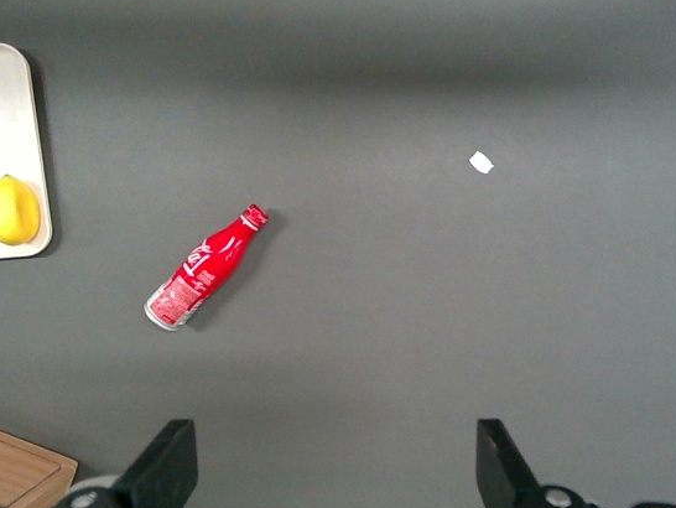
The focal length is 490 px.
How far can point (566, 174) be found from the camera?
1.865ft

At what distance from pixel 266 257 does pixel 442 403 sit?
11.15 inches

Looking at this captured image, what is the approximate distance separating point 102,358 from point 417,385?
0.39 meters

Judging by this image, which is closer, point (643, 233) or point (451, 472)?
point (643, 233)

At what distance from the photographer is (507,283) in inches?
23.01

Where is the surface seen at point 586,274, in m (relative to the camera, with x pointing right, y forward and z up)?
(0.299, 0.579, -0.025)

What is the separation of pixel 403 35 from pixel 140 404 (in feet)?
1.79

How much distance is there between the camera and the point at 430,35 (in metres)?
0.56

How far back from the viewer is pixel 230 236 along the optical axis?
21.69 inches

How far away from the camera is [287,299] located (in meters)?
0.60

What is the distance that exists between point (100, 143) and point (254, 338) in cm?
29.2

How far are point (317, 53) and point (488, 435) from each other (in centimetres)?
52.8

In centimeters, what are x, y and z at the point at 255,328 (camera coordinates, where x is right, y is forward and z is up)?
(-10.0, 60.5, -9.2)

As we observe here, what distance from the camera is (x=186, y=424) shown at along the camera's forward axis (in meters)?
0.14

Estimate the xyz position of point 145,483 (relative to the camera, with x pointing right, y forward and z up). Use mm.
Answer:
(-43, 113, -52)

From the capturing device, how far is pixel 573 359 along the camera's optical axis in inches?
23.29

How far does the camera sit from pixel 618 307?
58.2 centimetres

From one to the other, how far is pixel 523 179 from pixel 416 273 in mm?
168

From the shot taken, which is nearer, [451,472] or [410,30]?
[410,30]

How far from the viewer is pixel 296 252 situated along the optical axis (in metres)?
0.59
